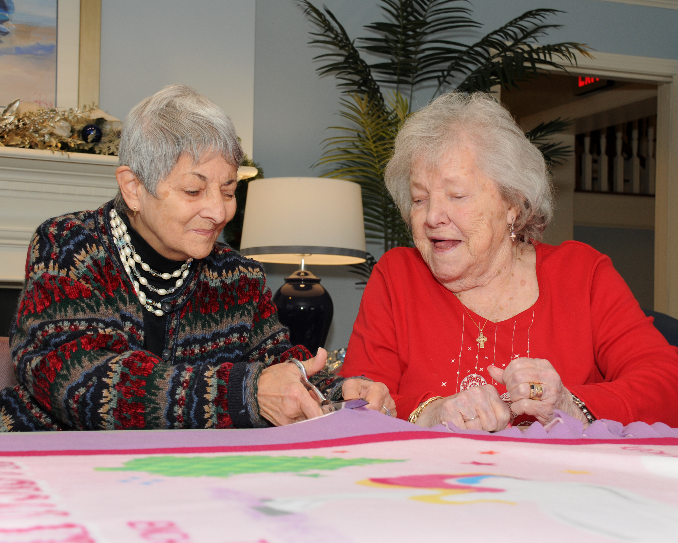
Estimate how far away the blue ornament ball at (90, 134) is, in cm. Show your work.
Edges: (81, 133), (102, 133)
Actual size ≈ 11.0 cm
Size in the image = 102 − 81 = 21 px
Focal length ≈ 640 px
Depth = focal length × actual size / size in the image = 640 × 11.0 / 21 = 335.2 cm
